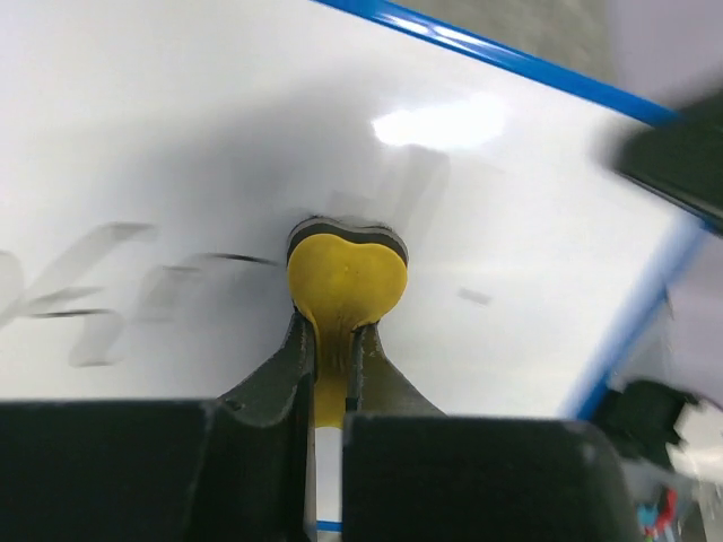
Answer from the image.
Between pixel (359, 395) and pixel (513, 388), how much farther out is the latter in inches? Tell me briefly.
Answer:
The difference in camera distance, pixel (513, 388) minus pixel (359, 395), is 3.8 inches.
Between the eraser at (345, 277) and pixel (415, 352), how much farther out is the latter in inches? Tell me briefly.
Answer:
The difference in camera distance, pixel (415, 352) minus the eraser at (345, 277), is 1.6 inches.
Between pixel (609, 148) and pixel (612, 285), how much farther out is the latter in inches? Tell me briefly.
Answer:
The difference in camera distance, pixel (612, 285) minus pixel (609, 148), is 1.0 inches.
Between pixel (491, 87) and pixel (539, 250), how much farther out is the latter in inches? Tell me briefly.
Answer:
The difference in camera distance, pixel (539, 250) minus pixel (491, 87), is 1.1 inches.
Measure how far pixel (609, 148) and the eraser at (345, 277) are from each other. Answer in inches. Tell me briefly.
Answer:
The estimated distance from the eraser at (345, 277) to pixel (609, 148) is 3.6 inches.
